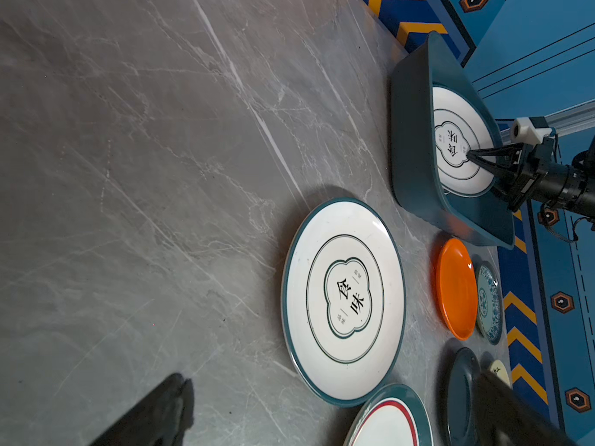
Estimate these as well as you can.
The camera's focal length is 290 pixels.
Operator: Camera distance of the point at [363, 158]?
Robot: 35.3 centimeters
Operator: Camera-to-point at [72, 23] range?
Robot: 18.4 centimeters
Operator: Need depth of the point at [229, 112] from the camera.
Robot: 24.0 centimeters
